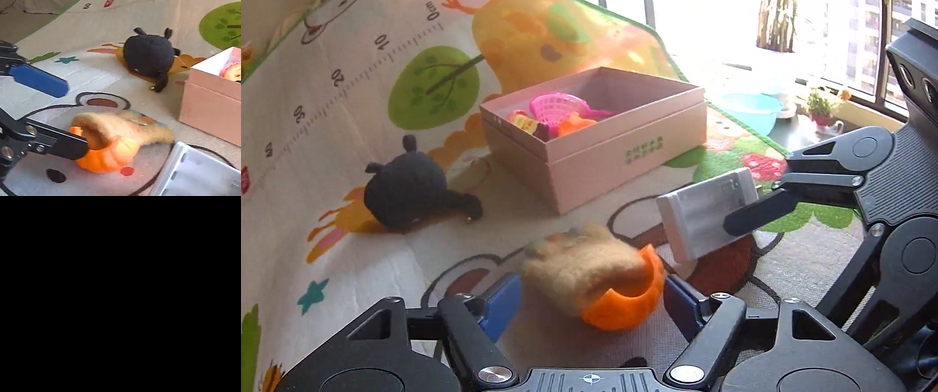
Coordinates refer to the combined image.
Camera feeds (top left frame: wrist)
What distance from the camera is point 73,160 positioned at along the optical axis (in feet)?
0.70

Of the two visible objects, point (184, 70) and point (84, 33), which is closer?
point (184, 70)

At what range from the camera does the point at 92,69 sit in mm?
407

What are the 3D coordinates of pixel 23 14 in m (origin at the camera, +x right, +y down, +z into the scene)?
(-0.777, -0.703, 1.777)

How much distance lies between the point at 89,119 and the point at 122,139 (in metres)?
0.03

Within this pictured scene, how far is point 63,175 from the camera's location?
19.6 centimetres

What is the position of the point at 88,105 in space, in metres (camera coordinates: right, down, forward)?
(-0.041, 0.009, 0.308)

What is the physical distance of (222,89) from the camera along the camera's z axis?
0.759 feet

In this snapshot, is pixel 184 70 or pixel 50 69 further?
pixel 184 70

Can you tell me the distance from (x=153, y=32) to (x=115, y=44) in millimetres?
132

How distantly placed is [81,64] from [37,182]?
10.47 inches

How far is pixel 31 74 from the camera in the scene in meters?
0.20

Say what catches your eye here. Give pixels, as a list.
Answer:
- white battery case (206,189)

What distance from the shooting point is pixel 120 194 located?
17.9 cm

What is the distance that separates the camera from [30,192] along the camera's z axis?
175 millimetres

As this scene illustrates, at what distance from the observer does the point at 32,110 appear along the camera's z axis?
11.29 inches

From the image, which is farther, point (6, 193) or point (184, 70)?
point (184, 70)

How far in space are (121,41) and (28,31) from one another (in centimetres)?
95.6
